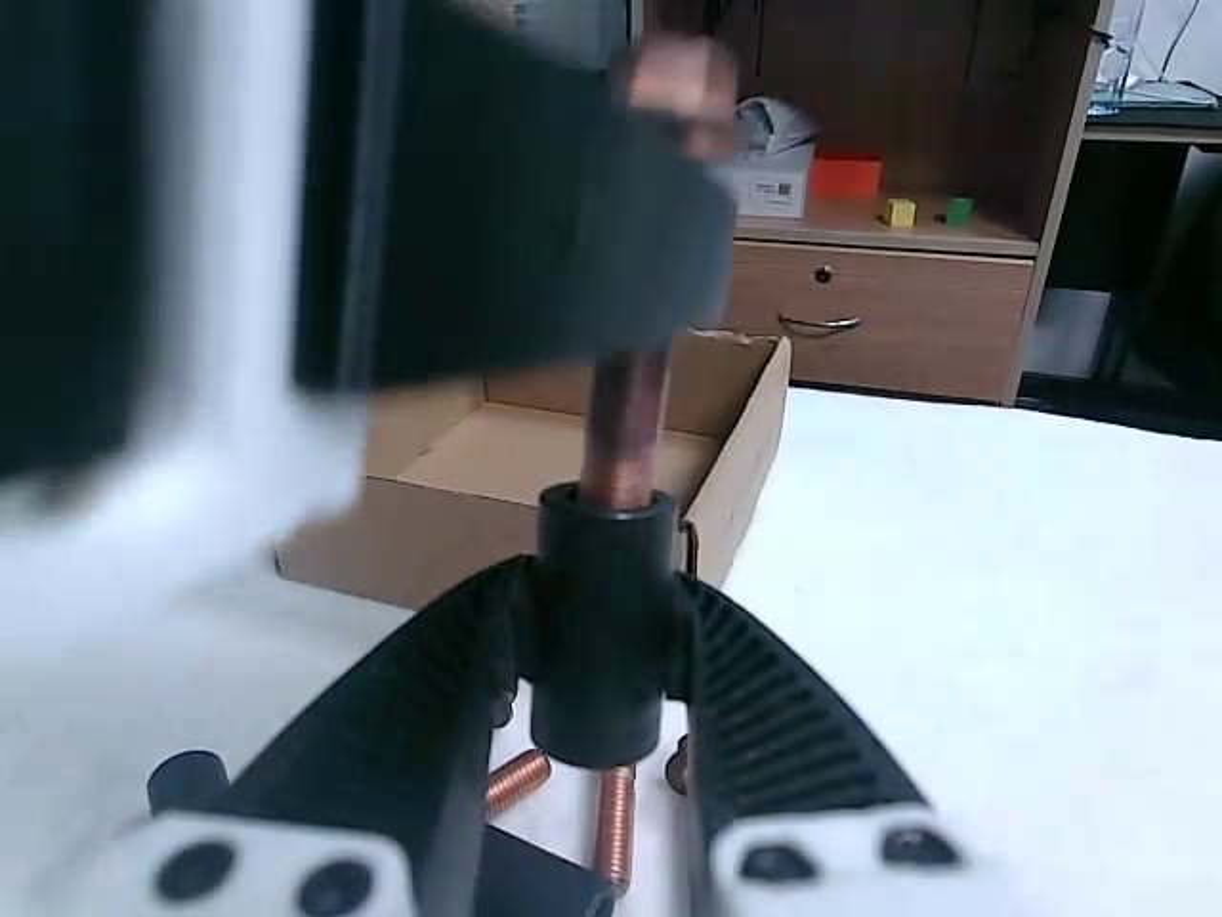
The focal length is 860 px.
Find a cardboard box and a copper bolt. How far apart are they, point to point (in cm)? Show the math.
Cardboard box: at (770, 182), depth ≈ 114.5 cm
Copper bolt: at (524, 772), depth ≈ 22.2 cm
Difference in the image plane ≈ 49.7 cm
Depth difference = 114.5 - 22.2 = 92.3 cm
Total distance = sqrt(difference in the image plane^2 + depth difference^2) = sqrt(49.7^2 + 92.3^2) = 104.8 cm
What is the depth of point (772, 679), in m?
0.103
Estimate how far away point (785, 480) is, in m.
0.368
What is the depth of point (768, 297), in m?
1.155
